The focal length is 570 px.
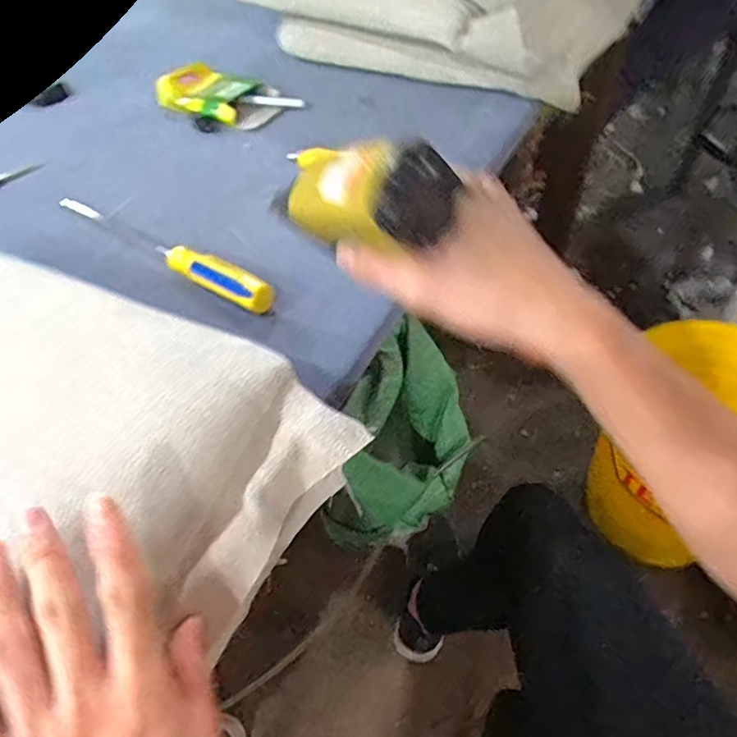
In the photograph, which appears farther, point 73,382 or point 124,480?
point 73,382

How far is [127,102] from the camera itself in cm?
74.0

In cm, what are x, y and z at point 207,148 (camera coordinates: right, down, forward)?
(-19.3, -26.4, 68.0)

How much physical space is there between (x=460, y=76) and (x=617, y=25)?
402mm

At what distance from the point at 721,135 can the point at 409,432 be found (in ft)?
5.186

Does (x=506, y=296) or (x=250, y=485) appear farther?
(x=250, y=485)

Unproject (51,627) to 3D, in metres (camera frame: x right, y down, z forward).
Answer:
(-0.143, 0.117, 0.256)

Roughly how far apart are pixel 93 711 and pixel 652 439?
0.987 feet

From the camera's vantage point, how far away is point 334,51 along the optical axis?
791 millimetres

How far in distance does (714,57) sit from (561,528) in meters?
1.679

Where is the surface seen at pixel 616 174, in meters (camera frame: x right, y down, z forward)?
(0.902, -0.705, 2.063)

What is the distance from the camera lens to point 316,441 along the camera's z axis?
1.229 feet

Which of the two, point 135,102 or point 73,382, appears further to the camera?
point 135,102

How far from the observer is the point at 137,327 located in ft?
1.259

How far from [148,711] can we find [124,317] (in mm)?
244

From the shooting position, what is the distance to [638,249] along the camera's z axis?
5.654ft

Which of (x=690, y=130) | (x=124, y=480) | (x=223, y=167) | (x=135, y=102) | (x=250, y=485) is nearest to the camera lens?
(x=124, y=480)

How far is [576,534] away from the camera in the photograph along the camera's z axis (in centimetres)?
88.3

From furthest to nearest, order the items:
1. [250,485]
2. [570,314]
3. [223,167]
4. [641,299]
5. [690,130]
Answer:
1. [690,130]
2. [641,299]
3. [223,167]
4. [250,485]
5. [570,314]

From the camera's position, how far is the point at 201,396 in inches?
13.85

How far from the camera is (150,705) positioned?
0.250 metres

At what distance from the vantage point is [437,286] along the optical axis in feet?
0.992

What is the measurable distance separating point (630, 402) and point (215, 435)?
239mm
